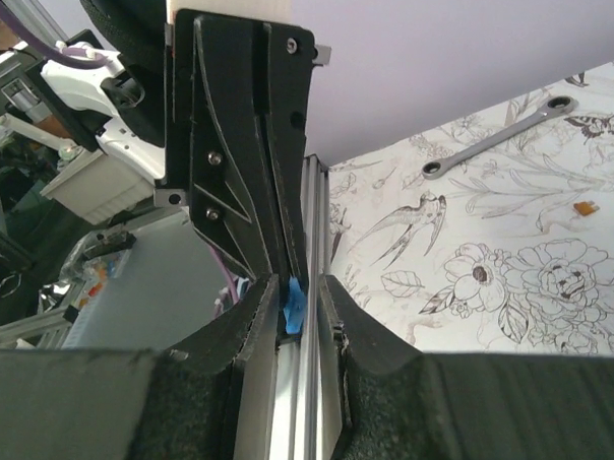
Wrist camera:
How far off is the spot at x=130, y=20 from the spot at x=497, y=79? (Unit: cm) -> Roughly 61.1 centimeters.
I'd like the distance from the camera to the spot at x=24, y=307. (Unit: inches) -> Approximately 70.9 inches.
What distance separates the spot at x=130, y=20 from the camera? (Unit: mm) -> Depth: 223 millimeters.
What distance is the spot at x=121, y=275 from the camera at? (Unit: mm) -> 809 millimeters.
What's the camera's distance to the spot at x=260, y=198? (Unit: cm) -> Maybe 16.3 centimeters.
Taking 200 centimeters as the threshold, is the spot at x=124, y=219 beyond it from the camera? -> no
